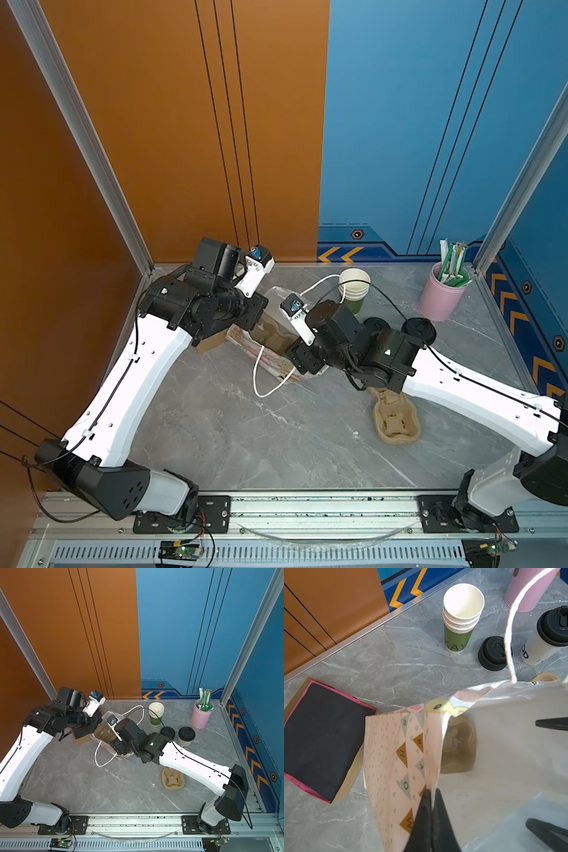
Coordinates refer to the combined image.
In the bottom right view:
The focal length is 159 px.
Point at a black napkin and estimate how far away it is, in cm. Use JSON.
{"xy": [316, 734], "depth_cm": 37.3}
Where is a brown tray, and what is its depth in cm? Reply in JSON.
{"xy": [350, 774], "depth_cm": 35.1}
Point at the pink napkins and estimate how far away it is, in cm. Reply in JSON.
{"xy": [293, 781], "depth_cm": 34.4}
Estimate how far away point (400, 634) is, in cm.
49.4
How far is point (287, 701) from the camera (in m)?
0.439
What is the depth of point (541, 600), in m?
0.524
